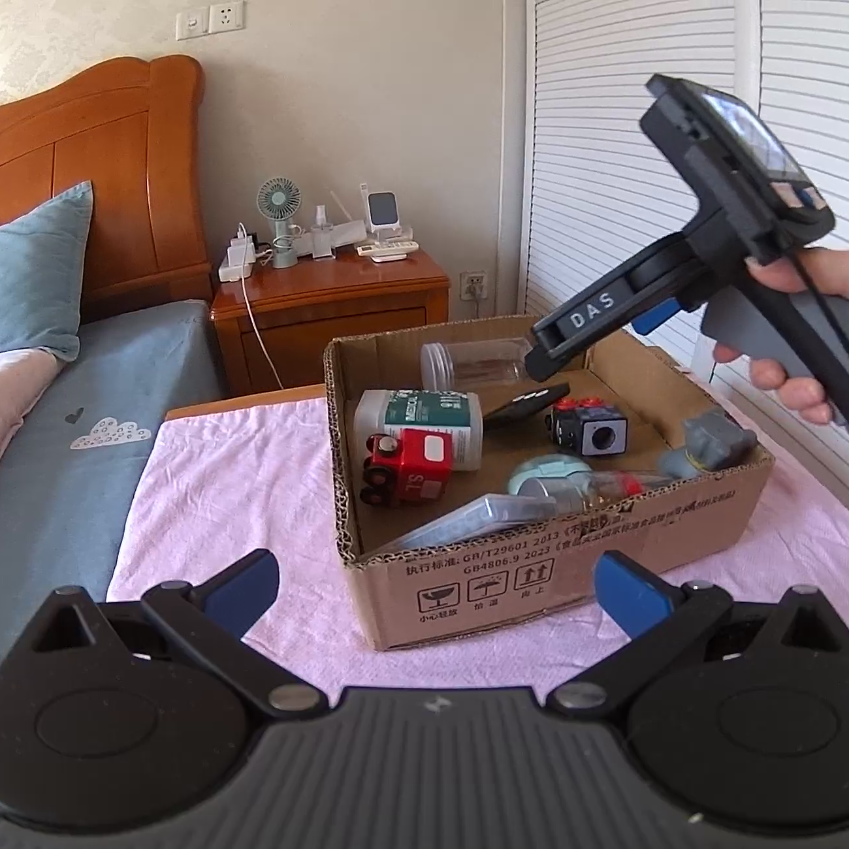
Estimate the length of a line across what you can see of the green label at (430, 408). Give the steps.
Physical size: about 5.4 cm
Edges: (386, 408), (469, 408)
Size in the image = 469 - 386 = 83 px
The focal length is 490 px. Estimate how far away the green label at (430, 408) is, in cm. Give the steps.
Depth = focal length * physical size / size in the image = 490 * 5.4 / 83 = 31.9 cm
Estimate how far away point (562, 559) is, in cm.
22.9
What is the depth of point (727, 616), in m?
0.08
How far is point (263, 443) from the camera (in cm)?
39.3
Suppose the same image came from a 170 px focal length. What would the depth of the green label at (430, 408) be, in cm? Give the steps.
Depth = focal length * physical size / size in the image = 170 * 5.4 / 83 = 11.1 cm
